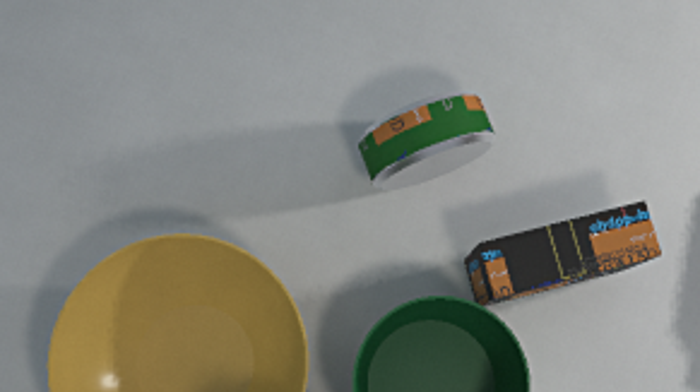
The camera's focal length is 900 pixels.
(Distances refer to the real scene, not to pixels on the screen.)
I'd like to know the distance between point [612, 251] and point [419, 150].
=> 12.9 cm
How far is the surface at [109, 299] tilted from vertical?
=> 36 deg
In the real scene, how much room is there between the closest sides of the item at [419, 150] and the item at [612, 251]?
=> 6.0 cm
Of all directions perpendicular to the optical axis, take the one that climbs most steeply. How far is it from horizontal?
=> 12 deg
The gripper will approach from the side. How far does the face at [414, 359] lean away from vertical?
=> 90 deg
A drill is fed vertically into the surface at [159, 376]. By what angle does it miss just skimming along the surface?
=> 90 deg
